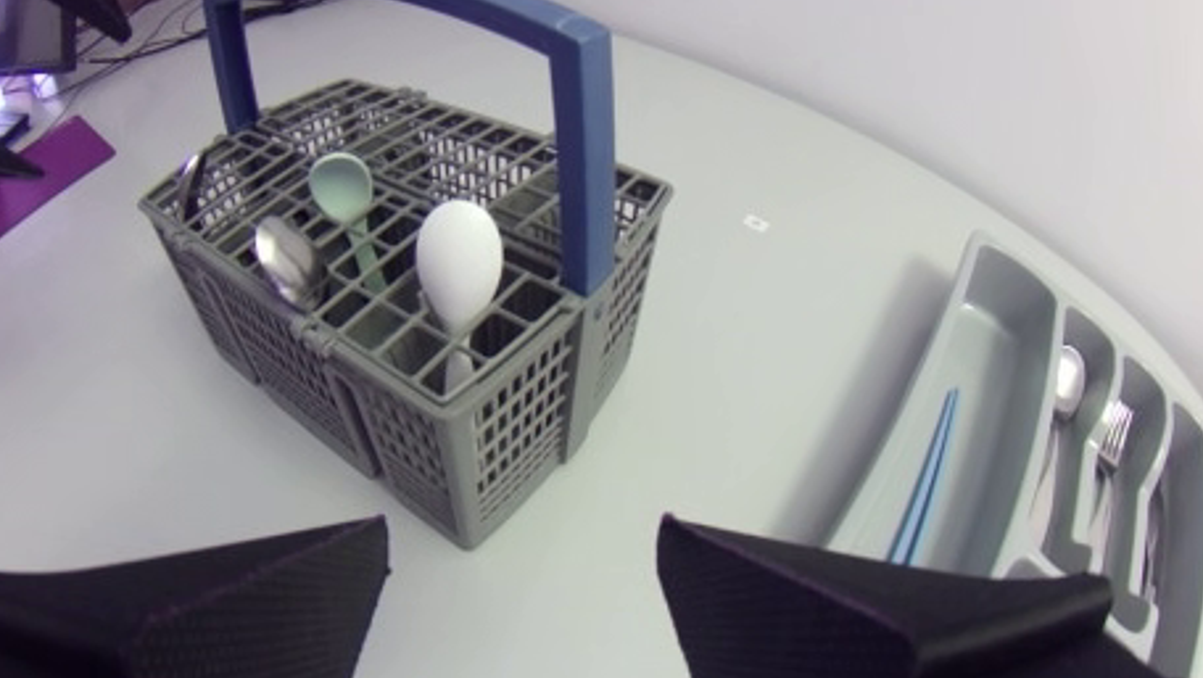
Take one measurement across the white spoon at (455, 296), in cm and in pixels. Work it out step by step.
Physical size ~ 2.1 cm
Endpoints: (426, 296), (492, 296)
Apparent size = 492 - 426 = 66 px
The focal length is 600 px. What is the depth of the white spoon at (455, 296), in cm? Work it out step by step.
Distance from the camera = focal length * physical size / apparent size = 600 * 2.1 / 66 = 19.1 cm
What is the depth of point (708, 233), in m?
0.41
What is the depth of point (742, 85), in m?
0.59
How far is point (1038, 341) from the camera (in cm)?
30.9
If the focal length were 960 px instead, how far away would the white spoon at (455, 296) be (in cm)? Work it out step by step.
Distance from the camera = focal length * physical size / apparent size = 960 * 2.1 / 66 = 30.5 cm
